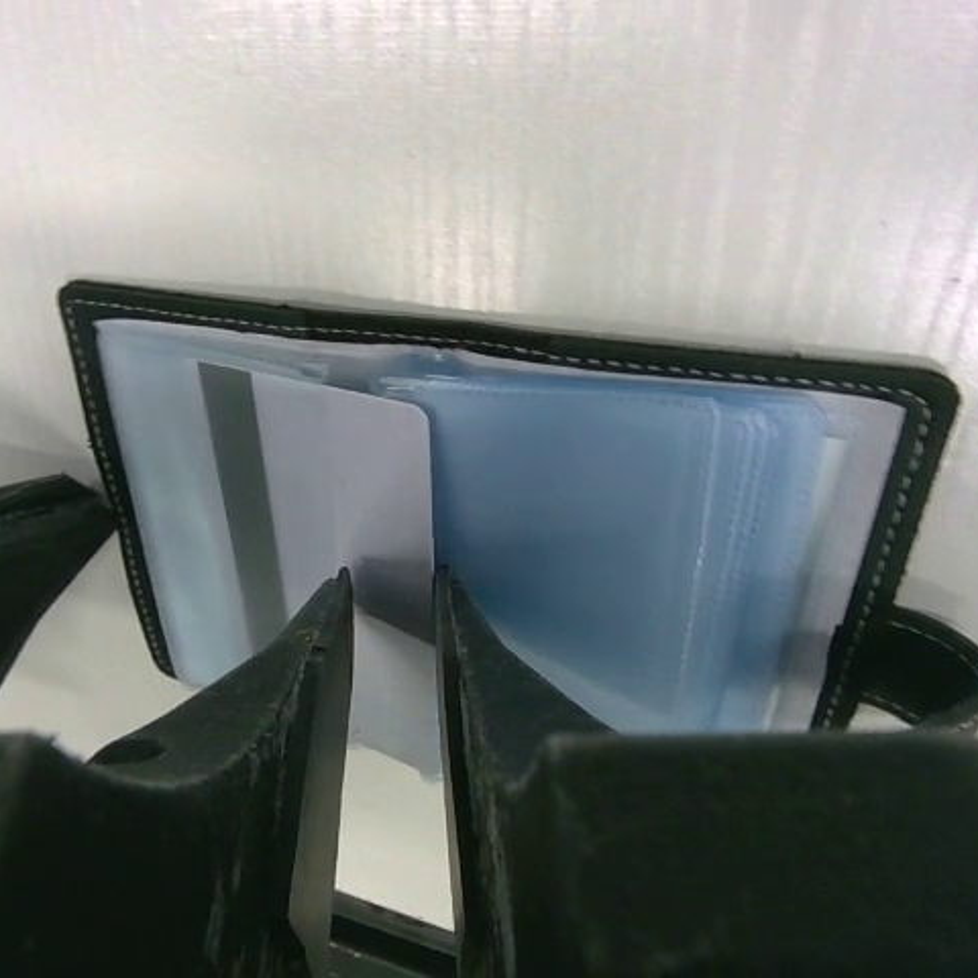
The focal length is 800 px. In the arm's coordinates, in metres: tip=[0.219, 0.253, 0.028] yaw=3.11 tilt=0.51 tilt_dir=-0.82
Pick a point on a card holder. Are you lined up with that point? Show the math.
Card holder: pixel (679, 524)
Going straight down, the gripper lands at: (409, 574)
Gap right in the picture ≈ 0.048 m
Gap up in the picture ≈ 0.022 m
Picture right, in the arm's axes = (cos(yaw), sin(yaw)) = (cos(3.11), sin(3.11)) = (-1.000, 0.032)
Picture up, in the arm's axes = (-sin(yaw), cos(yaw)) = (-0.032, -1.000)
Move = gap right × picture right + gap up × picture up = 0.048 × (-1.000, 0.032) + 0.022 × (-0.032, -1.000) = (-0.049, -0.020) m
Target = tip + move = (0.219, 0.253) + (-0.049, -0.020) = (0.170, 0.233) m
Distance to move = √((-0.049)² + (-0.020)²) = 0.053 m
Lined up (within 0.02 m)? 0.053 ≥ 0.02, so no
